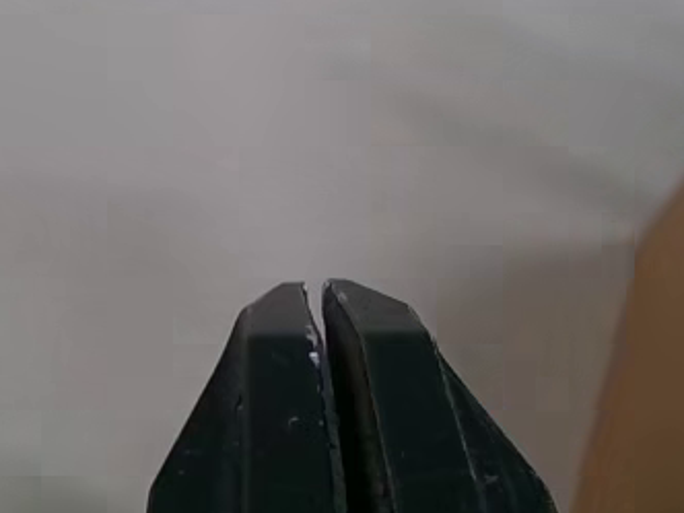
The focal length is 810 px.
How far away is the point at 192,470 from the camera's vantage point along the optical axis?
0.06 m

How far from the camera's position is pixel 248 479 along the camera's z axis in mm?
61

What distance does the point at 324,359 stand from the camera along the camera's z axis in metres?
0.07

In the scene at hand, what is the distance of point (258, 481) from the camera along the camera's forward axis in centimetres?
6.1

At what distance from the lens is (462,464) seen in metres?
0.07

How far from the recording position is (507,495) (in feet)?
0.21
